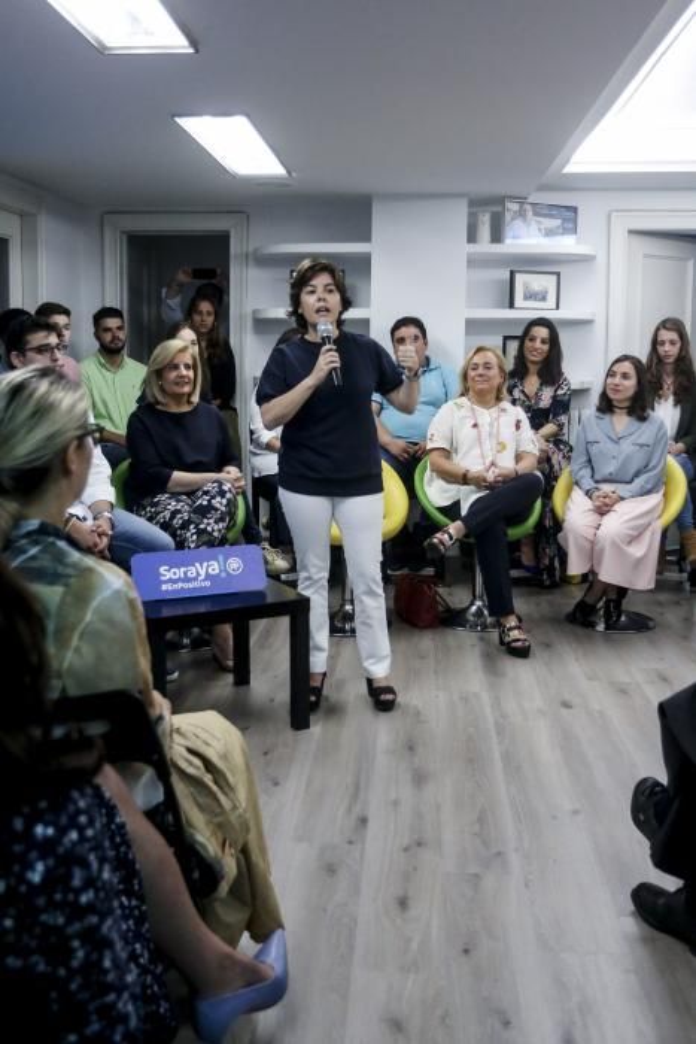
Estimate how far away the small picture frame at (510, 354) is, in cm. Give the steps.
Endpoints: (513, 335), (509, 372)
Physical size: about 25.2 cm
Size in pixels = sqrt((513 - 509)^2 + (372 - 335)^2) = 37 px
Focal length: about 970 px
Depth = focal length * physical size / size in pixels = 970 * 25.2 / 37 = 660.6 cm
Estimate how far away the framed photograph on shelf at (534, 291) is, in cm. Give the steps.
Endpoints: (509, 291), (559, 291)
Physical size: about 33.7 cm
Size in pixels = 559 - 509 = 50 px
Depth = focal length * physical size / size in pixels = 970 * 33.7 / 50 = 653.8 cm
